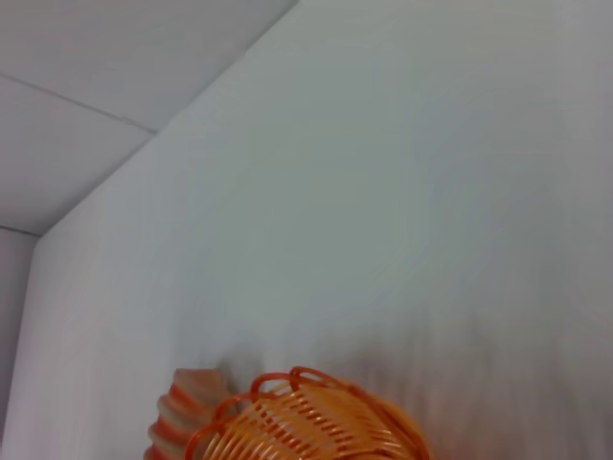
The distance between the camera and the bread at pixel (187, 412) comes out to three hundred forty-one millimetres.
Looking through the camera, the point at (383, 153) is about three hundred twelve millimetres away.
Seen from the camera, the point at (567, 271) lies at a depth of two hundred seventeen millimetres.
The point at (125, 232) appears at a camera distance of five hundred ninety-two millimetres.
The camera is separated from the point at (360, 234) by three hundred fourteen millimetres.
